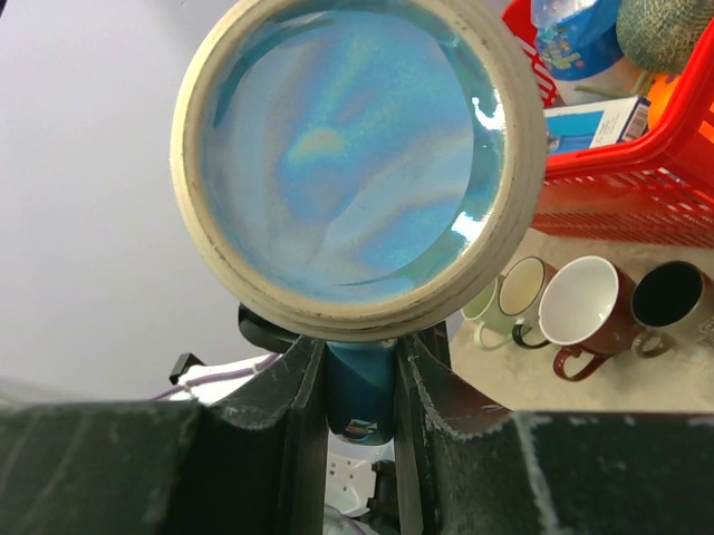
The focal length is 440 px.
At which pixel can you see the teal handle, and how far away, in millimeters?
(358,390), 102 millimeters

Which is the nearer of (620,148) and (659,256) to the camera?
(620,148)

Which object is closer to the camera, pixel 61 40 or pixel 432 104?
pixel 432 104

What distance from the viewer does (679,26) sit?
0.402 meters

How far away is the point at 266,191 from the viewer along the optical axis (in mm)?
93

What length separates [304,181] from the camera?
9.2 centimetres

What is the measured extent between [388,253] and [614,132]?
1.553ft

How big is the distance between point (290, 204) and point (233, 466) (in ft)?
0.224

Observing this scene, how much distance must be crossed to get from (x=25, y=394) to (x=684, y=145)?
100.3cm

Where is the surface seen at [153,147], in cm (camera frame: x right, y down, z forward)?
(-35.9, -21.4, 73.5)

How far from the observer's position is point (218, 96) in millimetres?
91

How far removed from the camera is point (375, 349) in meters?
0.103

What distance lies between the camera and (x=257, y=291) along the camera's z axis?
0.291 feet

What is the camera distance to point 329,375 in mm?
93

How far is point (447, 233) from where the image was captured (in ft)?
0.290

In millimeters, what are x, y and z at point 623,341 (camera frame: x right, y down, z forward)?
(283, 74, 478)

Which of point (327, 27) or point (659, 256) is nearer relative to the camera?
point (327, 27)
